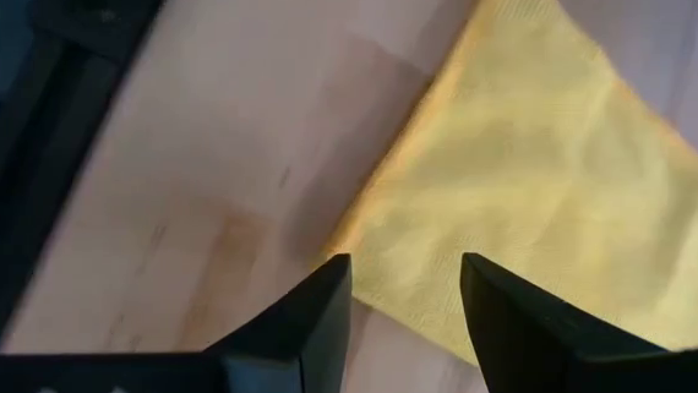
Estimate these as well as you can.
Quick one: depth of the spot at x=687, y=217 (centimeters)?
The depth is 19.7 centimeters.
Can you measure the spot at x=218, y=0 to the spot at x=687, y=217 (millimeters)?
Around 240 millimeters, point to point.
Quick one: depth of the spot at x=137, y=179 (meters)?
I'd say 0.114 meters.
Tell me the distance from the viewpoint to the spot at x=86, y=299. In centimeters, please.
10.9 centimeters or so.
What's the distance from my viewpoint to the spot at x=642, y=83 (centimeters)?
Somewhere near 18.5 centimeters.
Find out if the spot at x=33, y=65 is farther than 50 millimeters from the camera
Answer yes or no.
yes
